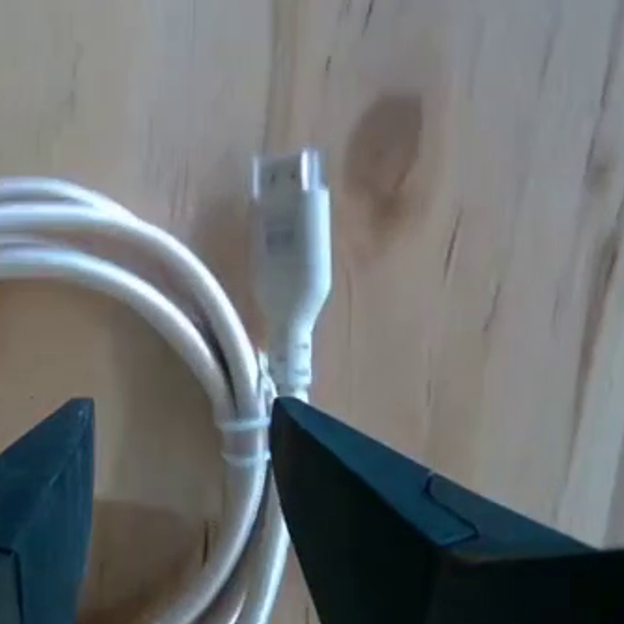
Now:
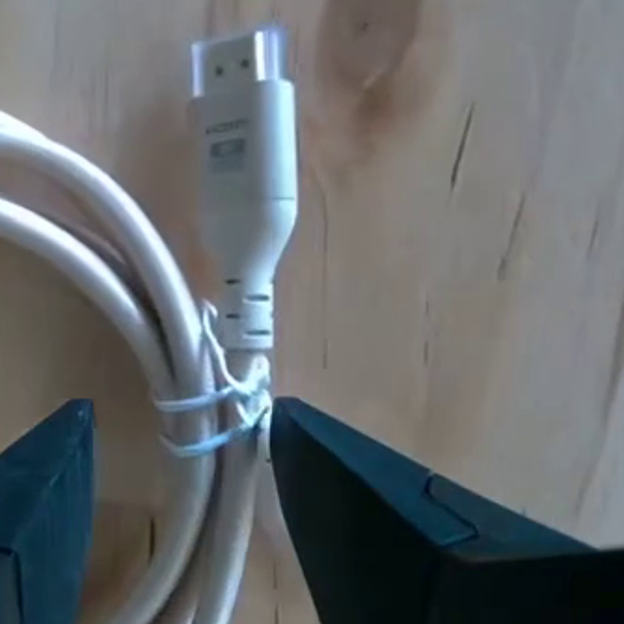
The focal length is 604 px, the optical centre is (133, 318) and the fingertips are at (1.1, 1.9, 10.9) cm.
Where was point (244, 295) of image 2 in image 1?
[291, 344]
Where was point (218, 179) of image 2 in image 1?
[272, 258]
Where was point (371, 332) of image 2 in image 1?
[388, 376]
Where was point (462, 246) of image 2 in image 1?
[455, 315]
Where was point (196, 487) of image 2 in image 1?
[249, 495]
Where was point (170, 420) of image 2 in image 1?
[230, 439]
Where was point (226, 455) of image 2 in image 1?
[272, 465]
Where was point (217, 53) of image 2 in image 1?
[272, 167]
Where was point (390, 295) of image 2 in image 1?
[401, 349]
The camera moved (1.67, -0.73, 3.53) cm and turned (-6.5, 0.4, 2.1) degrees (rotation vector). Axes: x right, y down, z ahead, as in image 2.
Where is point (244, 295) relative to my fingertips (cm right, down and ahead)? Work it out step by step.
Same point in image 1: (291, 344)
Lens distortion: small
Corrected for the turn = (291, 344) rotated by (6.5, -0.4, -2.1) degrees = (286, 270)
Parallax in x = 286 - 244 = 42 px
Pixels from centre = 286 - 133 = 153 px
Depth = (focal length * move right - pixels from centre * move ahead) / parallax = (604 * 1.67 - 153 * 3.53) / 42 = (1008.68 - 540.09) / 42 = 468.59 / 42 = 11.2 cm
Right of the camera = (x - centre x) * depth / focal length = (244 - 133) * 11.2 / 604 = 2.1 cm
Down from the camera = (y - centre y) * depth / focal length = (295 - 318) * 11.2 / 604 = -0.4 cm
Offset = (right, down, depth) - fingertips = (2.1, -0.4, 11.2) - (1.1, 1.9, 10.9) = (1.0, -2.3, 0.3) cm
If I closed now, would that point be between the fingertips? no
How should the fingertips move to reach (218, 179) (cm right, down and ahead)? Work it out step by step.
Same point in image 1: (272, 258)
Lens distortion: small
Corrected for the turn = (272, 258) rotated by (6.5, -0.4, -2.1) degrees = (266, 183)
Parallax in x = 266 - 218 = 48 px
Pixels from centre = 266 - 133 = 133 px
Depth = (focal length * move right - pixels from centre * move ahead) / parallax = (604 * 1.67 - 133 * 3.53) / 48 = (1008.68 - 469.49) / 48 = 539.19 / 48 = 11.2 cm
Right of the camera = (x - centre x) * depth / focal length = (218 - 133) * 11.2 / 604 = 1.6 cm
Down from the camera = (y - centre y) * depth / focal length = (179 - 318) * 11.2 / 604 = -2.6 cm
Offset = (right, down, depth) - fingertips = (1.6, -2.6, 11.2) - (1.1, 1.9, 10.9) = (0.5, -4.5, 0.3) cm
If I closed now, would that point be between the fingertips? no
